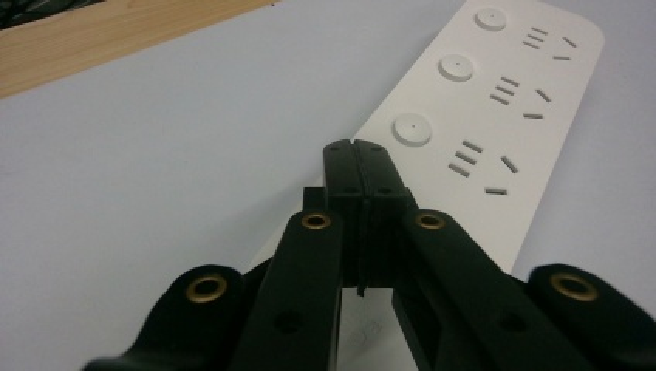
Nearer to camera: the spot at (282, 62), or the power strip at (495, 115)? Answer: The power strip at (495, 115).
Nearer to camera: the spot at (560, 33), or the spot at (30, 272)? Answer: The spot at (30, 272).
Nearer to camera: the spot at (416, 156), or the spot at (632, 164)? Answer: The spot at (416, 156).
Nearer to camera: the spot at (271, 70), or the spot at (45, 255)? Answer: The spot at (45, 255).
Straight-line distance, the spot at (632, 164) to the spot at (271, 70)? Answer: 0.189 meters.
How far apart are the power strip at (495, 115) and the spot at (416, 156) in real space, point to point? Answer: 0.041 meters.
